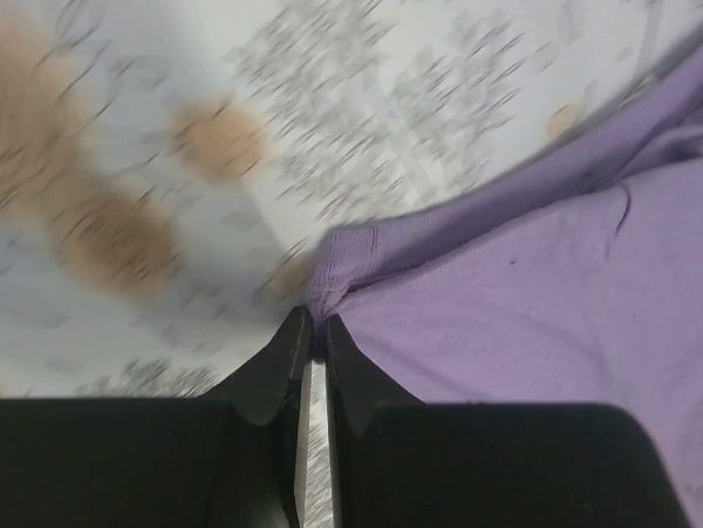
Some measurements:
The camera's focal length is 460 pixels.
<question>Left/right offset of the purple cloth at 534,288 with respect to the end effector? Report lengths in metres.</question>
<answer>Just about 0.079 metres right.</answer>
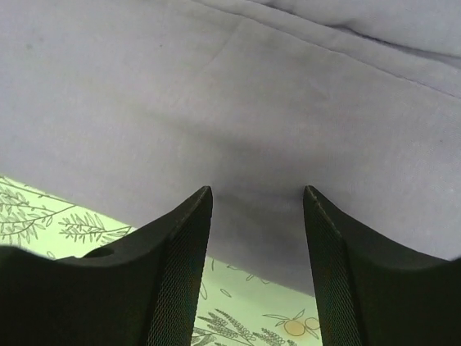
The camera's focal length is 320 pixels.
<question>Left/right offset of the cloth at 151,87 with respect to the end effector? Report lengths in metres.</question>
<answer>Just about 0.051 metres left.</answer>
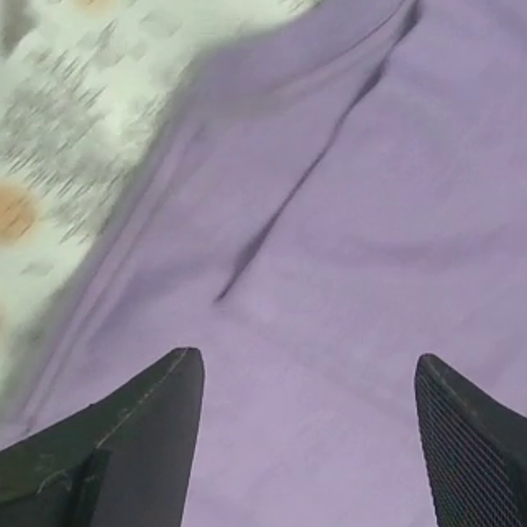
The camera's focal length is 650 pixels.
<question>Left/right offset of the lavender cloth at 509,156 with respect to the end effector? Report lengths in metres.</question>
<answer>Just about 0.087 metres right.</answer>
